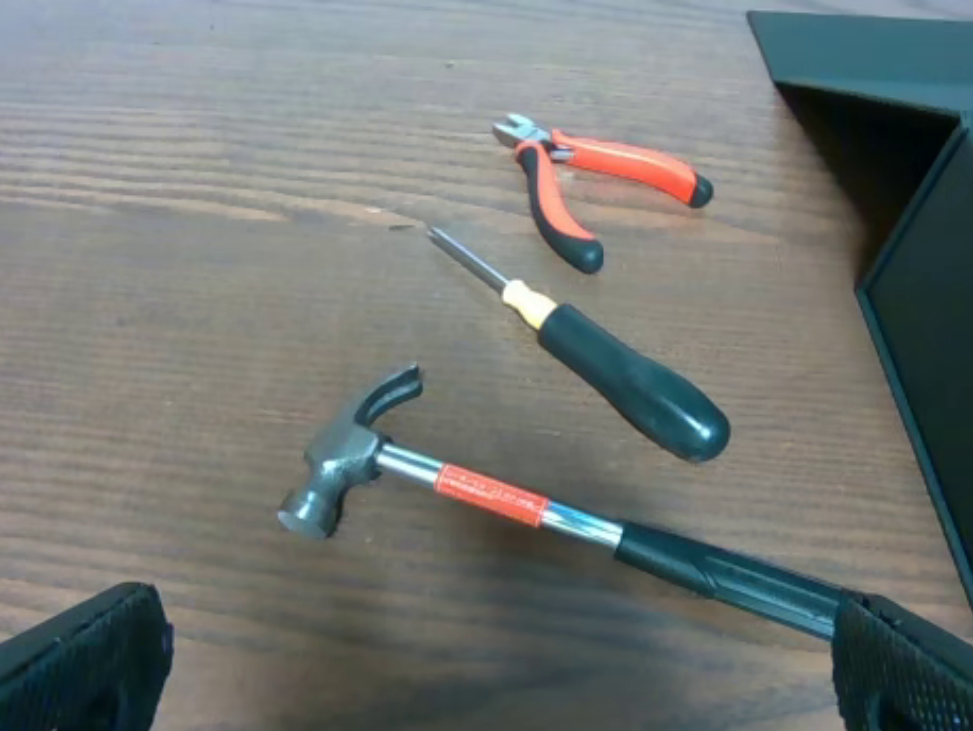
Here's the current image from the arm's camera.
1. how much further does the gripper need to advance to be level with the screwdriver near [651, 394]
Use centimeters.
13.6 cm
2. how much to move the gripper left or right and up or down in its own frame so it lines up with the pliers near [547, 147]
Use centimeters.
1.9 cm to the right and 3.0 cm up
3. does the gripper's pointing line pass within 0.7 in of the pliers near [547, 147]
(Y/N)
N
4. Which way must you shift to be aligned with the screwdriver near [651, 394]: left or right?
right
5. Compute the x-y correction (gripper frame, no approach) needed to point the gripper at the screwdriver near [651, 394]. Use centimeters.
4.9 cm to the right and 3.3 cm down
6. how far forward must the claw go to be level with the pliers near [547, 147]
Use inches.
10.5 in
